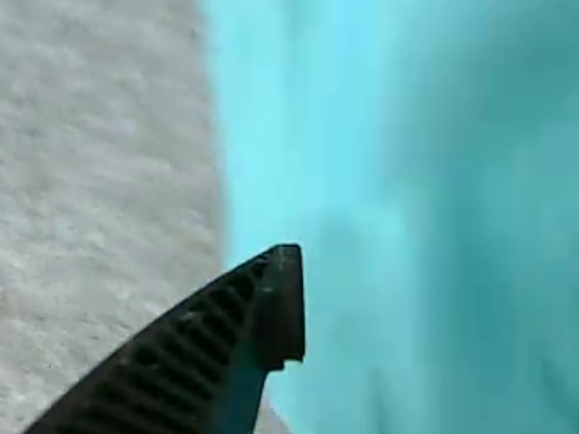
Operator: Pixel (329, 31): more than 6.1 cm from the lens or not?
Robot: Yep.
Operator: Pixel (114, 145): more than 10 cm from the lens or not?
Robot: Yep.
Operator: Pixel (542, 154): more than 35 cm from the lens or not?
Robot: Nope.
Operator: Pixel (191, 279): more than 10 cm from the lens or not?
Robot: Yep.
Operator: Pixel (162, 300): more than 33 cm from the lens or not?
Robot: Nope.
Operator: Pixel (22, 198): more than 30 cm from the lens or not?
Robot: Nope.
